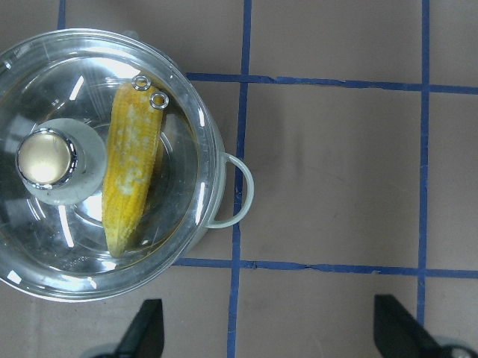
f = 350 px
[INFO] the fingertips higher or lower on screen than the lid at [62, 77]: lower
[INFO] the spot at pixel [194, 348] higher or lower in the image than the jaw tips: lower
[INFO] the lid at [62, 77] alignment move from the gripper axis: 19cm left, 14cm up
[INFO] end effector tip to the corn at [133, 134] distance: 25cm
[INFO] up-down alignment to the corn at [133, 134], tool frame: 8cm up
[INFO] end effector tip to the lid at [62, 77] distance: 31cm
